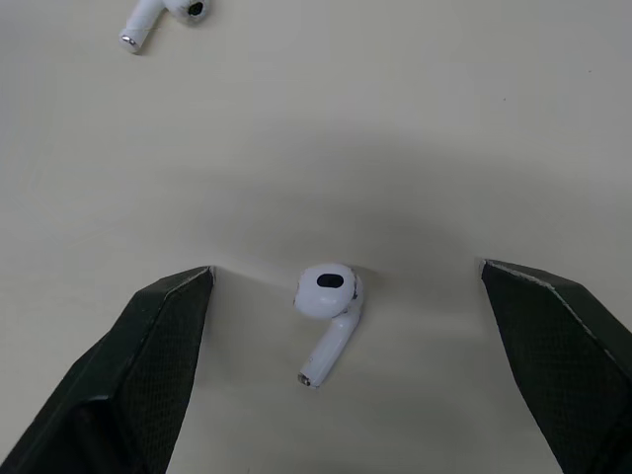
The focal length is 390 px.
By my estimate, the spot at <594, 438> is 6.1 cm from the camera.
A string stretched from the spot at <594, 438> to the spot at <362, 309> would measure 5.3 cm.
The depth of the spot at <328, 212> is 10.2 cm.
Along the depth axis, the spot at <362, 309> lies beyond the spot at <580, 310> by 3.4 cm.
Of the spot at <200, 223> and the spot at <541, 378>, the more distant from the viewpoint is the spot at <200, 223>.
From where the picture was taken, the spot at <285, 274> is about 10.2 cm away.
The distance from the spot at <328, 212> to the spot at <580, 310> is 5.9 cm.
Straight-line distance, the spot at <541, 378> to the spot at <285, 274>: 6.2 cm.
